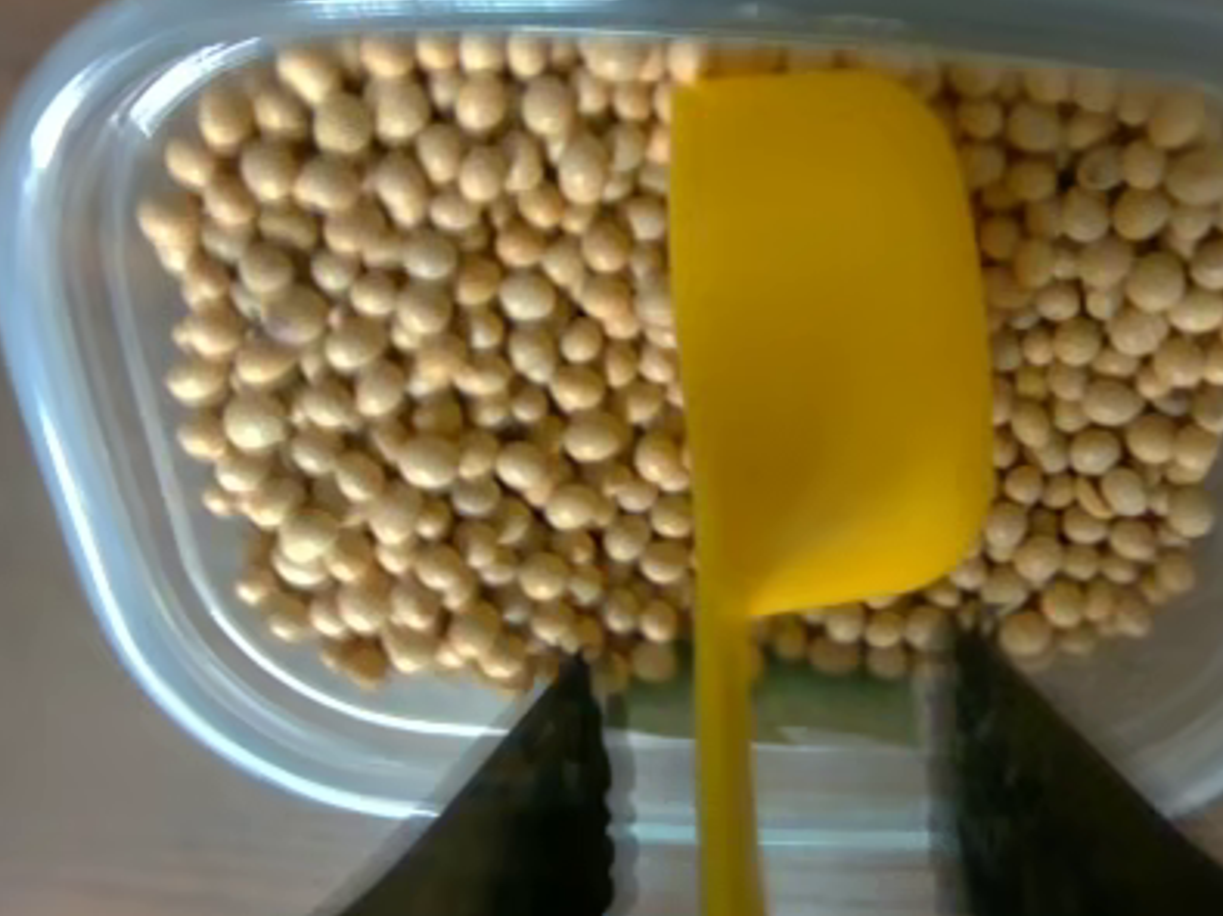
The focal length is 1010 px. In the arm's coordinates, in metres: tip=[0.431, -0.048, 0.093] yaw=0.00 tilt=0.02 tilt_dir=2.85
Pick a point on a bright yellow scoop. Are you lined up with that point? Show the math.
Bright yellow scoop: pixel (824, 249)
Where the gripper would land: (760, 332)
Offset right in the picture: about 0.008 m
Offset up in the picture: about 0.039 m
Picture right, in the arm's axes = (cos(yaw), sin(yaw)) = (cos(0.00), sin(0.00)) = (1.000, 0.000)
Picture up, in the arm's axes = (-sin(yaw), cos(yaw)) = (0.000, 1.000)
Move = offset right * picture right + offset up * picture up = 0.008 * (1.000, 0.000) + 0.039 * (0.000, 1.000) = (0.008, 0.039) m
Goal = tip + move = (0.431, -0.048) + (0.008, 0.039) = (0.439, -0.009) m
Distance to move = sqrt(0.008^2 + 0.039^2) = 0.040 m
Lined up (within 0.02 m)? 0.040 >= 0.02, so no
